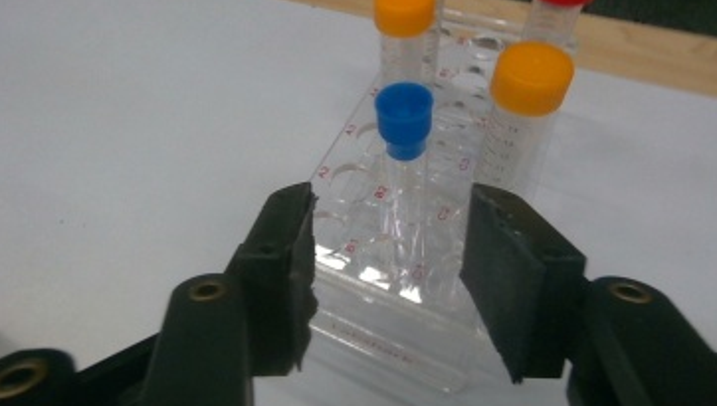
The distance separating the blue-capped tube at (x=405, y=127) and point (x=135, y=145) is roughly 223 mm.
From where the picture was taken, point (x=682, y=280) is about 210 mm away.
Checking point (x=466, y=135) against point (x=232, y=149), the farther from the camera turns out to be point (x=232, y=149).
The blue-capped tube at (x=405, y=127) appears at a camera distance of 121 mm.
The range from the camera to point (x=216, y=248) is 230 mm.
